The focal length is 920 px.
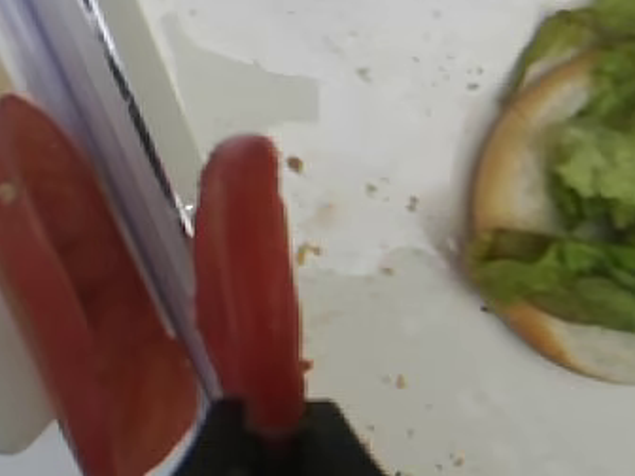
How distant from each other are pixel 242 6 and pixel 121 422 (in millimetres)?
96

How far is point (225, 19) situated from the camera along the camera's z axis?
0.691 feet

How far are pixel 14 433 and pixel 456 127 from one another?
4.96 inches

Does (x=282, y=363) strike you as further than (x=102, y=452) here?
No

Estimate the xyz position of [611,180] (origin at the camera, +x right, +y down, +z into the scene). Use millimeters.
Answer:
(64, -13, 208)

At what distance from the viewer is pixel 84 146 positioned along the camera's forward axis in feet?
0.62

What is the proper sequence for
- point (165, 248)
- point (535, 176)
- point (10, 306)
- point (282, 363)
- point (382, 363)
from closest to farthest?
point (282, 363), point (10, 306), point (165, 248), point (535, 176), point (382, 363)

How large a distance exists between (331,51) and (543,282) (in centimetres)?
7.2

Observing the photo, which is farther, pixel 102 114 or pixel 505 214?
pixel 505 214

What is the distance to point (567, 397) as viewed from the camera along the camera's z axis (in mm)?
262

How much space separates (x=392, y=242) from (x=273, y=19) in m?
0.06

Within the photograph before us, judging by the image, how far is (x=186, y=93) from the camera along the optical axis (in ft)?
0.70

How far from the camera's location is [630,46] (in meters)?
0.22

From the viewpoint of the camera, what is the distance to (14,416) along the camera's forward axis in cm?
17.3

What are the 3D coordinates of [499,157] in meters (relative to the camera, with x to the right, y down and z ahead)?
(0.043, -0.019, 0.223)

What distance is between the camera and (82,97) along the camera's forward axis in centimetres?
19.7

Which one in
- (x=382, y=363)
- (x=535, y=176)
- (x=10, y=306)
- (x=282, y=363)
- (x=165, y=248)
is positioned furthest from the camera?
(x=382, y=363)

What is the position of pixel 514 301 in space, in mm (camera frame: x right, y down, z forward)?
(47, 15, 223)

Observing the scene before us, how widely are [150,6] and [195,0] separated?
0.40 inches

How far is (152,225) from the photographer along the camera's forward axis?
0.20m

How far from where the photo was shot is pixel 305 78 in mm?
219

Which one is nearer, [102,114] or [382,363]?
[102,114]

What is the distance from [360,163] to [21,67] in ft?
0.27
